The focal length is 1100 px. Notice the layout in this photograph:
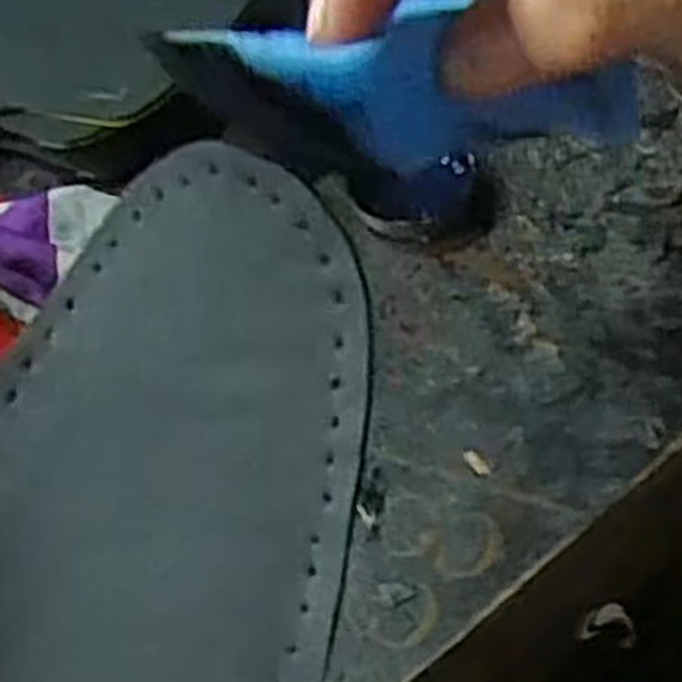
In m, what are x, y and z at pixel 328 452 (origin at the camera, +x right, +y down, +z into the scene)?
(-0.002, 0.020, 0.193)

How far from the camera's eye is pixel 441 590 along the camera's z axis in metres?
0.277

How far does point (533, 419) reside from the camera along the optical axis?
0.303 meters

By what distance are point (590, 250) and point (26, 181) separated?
0.628 ft

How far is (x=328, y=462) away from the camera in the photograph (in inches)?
7.60

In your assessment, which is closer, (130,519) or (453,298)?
(130,519)

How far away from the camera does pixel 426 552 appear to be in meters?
0.284

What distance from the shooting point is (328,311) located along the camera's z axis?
19.1cm

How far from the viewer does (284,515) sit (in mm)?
196

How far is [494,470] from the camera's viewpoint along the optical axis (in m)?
0.295

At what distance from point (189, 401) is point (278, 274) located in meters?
0.028

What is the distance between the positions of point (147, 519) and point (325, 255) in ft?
0.195

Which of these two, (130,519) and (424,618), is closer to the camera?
(130,519)

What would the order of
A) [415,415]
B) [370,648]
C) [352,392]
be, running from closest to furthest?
[352,392] < [370,648] < [415,415]

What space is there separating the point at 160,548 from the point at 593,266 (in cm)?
17.8

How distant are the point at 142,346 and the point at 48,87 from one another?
21.5 centimetres

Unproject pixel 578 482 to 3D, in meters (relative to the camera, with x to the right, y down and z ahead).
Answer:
(0.063, 0.038, 0.288)

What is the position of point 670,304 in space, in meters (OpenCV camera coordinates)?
(0.097, -0.011, 0.318)

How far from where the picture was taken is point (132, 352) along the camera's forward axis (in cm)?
20.4

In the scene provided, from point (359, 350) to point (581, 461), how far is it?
0.122 metres

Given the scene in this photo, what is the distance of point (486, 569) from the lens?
278 mm

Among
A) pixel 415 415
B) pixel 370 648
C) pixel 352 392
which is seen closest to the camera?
pixel 352 392

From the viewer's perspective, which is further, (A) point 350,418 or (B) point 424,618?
(B) point 424,618
